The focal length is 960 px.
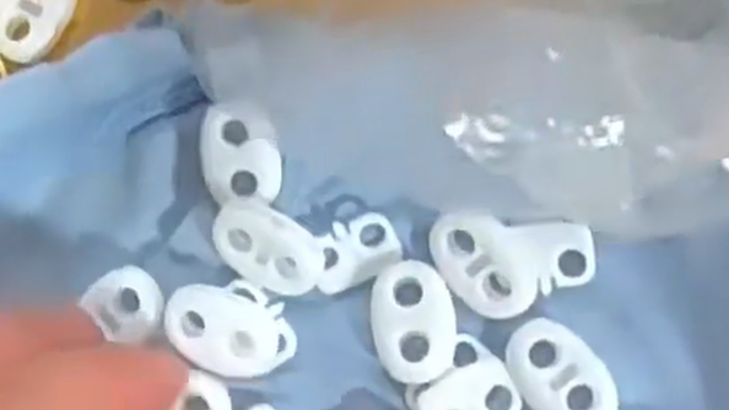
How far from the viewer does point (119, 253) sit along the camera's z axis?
0.625ft

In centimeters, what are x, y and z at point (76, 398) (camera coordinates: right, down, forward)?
(-4.5, 3.0, 14.7)

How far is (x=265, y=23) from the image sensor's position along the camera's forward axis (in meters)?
0.18

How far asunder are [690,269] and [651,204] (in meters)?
0.01

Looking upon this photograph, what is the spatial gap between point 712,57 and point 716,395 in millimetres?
61

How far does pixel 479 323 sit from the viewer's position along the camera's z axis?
188mm

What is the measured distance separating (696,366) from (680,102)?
0.158 feet

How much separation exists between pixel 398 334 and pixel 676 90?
68mm

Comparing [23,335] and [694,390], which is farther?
[694,390]

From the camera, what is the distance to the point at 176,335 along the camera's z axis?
0.18 m

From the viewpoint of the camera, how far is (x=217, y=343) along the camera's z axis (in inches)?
7.02

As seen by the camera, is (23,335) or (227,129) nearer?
(23,335)

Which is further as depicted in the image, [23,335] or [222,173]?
[222,173]

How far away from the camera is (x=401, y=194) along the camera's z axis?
0.19m

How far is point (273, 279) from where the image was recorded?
0.18 m

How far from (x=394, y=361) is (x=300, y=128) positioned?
47 mm

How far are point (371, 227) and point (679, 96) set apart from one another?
61 mm

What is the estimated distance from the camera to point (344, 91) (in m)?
0.18

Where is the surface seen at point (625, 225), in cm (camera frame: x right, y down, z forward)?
(4.8, 0.4, 18.5)

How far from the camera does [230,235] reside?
0.18 meters

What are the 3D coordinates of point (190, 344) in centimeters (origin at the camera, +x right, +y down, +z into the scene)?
(-3.3, 2.6, 18.0)
